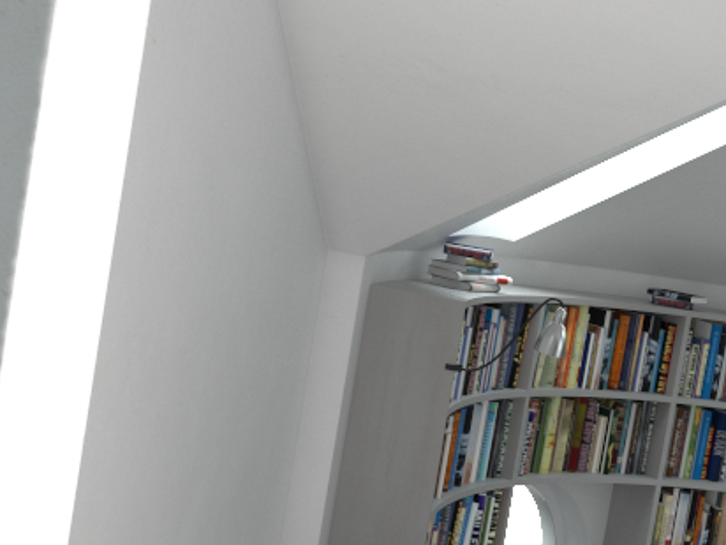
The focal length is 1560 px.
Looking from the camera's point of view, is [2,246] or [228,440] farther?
[228,440]

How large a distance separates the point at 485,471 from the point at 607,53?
302cm

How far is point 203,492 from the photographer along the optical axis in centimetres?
385

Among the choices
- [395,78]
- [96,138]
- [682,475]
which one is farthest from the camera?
[682,475]

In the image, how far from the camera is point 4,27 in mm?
2682

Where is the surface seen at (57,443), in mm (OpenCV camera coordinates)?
(-523, 293, 2714)

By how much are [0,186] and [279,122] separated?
1.38 meters

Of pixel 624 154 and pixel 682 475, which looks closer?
pixel 624 154

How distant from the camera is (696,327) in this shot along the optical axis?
717 cm

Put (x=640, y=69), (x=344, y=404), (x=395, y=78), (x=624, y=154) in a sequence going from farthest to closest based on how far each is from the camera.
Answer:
(x=624, y=154) → (x=344, y=404) → (x=395, y=78) → (x=640, y=69)

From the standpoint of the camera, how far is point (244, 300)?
12.9 feet

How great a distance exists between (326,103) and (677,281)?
137 inches

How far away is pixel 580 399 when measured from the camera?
22.2 feet

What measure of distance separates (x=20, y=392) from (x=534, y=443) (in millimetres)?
4173

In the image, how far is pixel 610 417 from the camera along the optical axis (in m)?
6.87

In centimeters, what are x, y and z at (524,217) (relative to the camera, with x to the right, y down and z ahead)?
(67, -23, 649)

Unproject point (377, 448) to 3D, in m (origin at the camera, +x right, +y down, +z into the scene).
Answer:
(0.06, 0.63, 5.57)

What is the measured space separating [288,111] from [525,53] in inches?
27.9

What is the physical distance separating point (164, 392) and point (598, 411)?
13.1ft

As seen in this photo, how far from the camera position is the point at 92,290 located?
2.69 meters

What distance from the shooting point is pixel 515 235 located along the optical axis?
21.4 feet

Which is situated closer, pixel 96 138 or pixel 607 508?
pixel 96 138

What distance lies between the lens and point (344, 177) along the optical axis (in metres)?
4.65
